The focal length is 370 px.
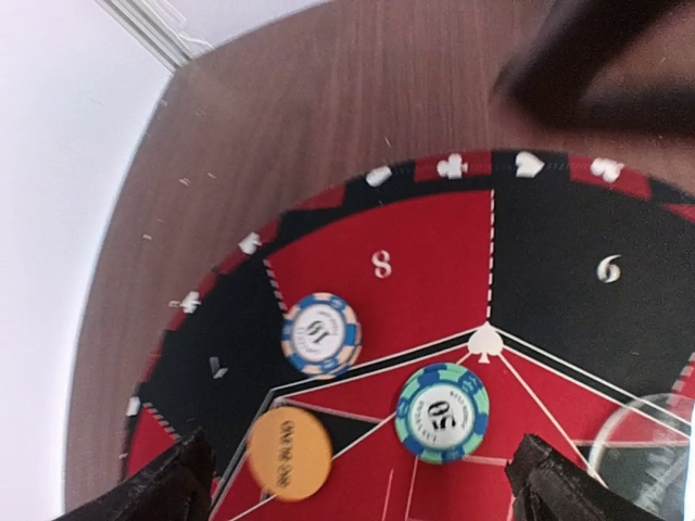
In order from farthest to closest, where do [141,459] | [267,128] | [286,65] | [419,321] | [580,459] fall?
[286,65] → [267,128] → [141,459] → [419,321] → [580,459]

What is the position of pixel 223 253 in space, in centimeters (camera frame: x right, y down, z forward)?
(-9.1, -1.2, 23.7)

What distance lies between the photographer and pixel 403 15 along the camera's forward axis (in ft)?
0.837

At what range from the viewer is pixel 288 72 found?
0.284 m

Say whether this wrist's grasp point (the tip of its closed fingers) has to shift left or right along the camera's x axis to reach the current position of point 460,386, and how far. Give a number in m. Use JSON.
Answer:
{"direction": "right", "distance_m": 0.042}

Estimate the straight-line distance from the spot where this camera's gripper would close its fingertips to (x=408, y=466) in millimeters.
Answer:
66

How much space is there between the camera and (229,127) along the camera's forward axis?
288 millimetres

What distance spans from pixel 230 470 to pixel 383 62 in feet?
0.952

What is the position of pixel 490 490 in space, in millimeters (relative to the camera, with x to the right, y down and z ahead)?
(56, 92, 129)

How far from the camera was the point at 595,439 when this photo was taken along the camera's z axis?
11.8 cm

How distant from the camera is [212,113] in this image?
311 mm

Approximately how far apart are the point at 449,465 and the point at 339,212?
0.469 feet

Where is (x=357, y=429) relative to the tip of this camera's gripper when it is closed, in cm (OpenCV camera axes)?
(-0.1, 2.1, 6.8)

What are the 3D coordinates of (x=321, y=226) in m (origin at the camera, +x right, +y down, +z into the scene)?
(-0.020, -0.026, 0.207)

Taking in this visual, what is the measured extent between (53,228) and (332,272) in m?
0.330

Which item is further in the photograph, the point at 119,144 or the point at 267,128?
the point at 119,144

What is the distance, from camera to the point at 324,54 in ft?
0.896

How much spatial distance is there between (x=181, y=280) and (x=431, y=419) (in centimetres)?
19.7

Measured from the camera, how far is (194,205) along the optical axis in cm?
26.9

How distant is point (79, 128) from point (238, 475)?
1.322 ft

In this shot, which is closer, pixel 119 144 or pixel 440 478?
pixel 440 478

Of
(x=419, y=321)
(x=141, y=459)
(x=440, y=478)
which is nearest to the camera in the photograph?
(x=440, y=478)

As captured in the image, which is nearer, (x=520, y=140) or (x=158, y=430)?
(x=520, y=140)

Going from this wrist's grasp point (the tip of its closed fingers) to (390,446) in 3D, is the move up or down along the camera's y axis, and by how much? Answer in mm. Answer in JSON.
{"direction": "down", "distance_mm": 26}

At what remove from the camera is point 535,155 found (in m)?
0.170

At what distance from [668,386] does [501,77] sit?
196 millimetres

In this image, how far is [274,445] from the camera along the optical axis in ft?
0.556
